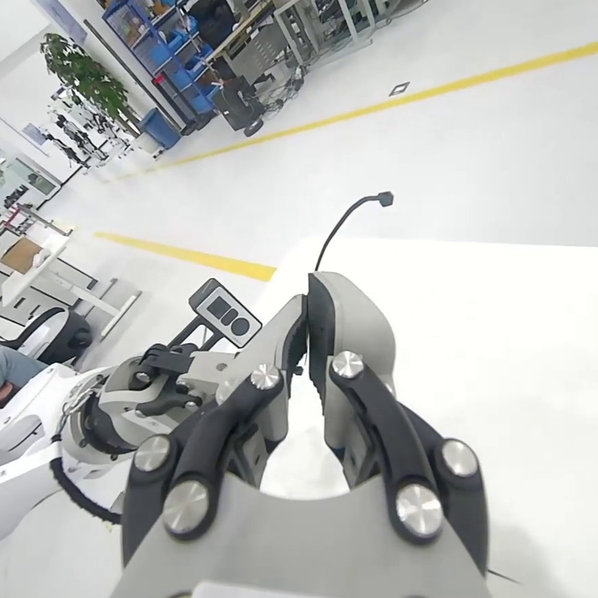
Grasp planning: width of the plant at (x=68, y=59) in m? No need to be exact. 0.5 metres
What's the depth to the plant at (x=68, y=59) in m? No need to be exact. 4.0 metres
